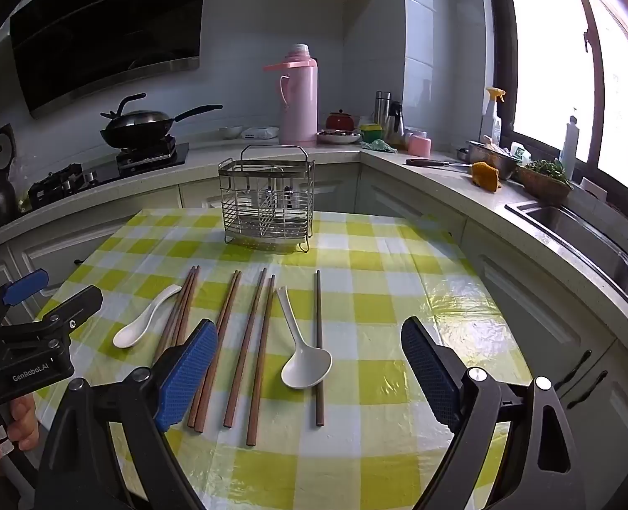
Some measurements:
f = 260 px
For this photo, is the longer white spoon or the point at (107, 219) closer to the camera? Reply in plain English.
The longer white spoon is nearer.
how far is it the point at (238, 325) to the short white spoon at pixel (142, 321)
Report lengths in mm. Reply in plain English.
About 137 mm apart.
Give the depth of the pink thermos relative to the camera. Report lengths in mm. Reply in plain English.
Its depth is about 703 mm.
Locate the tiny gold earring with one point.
I can't find the tiny gold earring in this picture.
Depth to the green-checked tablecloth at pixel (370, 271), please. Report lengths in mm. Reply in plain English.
The green-checked tablecloth at pixel (370, 271) sits about 415 mm away.
